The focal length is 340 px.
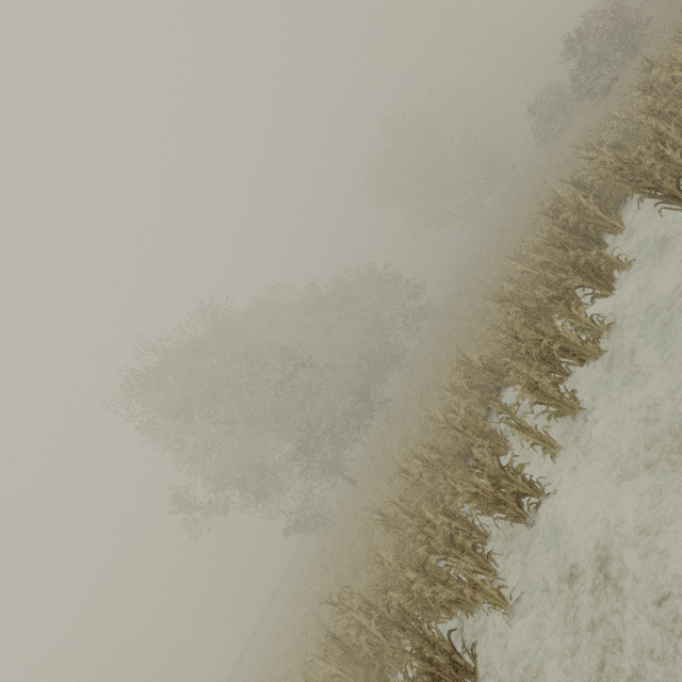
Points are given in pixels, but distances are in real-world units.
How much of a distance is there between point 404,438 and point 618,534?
1434 cm

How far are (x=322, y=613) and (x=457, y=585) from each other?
11483mm

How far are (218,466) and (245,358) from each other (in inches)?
300

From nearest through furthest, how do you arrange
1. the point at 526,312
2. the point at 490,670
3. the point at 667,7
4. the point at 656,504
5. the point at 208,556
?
the point at 656,504
the point at 490,670
the point at 526,312
the point at 667,7
the point at 208,556

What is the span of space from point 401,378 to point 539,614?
3014 cm

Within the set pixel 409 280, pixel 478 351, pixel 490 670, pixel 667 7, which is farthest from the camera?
pixel 409 280

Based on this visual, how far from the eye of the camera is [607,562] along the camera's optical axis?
515 cm

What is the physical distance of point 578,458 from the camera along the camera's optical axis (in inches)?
265

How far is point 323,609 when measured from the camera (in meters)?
14.6

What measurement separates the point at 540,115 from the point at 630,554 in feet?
105

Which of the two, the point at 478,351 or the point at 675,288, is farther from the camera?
the point at 478,351

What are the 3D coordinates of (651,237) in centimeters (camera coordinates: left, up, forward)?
(-756, 253, 830)

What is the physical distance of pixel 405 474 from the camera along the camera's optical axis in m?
10.6

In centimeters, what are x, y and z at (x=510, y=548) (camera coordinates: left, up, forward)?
(-352, -430, 707)

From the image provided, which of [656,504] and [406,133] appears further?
[406,133]

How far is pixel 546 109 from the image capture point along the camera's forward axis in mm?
25500

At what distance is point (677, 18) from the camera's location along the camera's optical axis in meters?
14.0

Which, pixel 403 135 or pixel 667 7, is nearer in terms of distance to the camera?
pixel 667 7

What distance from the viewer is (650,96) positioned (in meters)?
8.55

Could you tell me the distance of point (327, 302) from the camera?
2978cm

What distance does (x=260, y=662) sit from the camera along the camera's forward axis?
2164cm

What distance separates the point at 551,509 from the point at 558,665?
2.40 meters
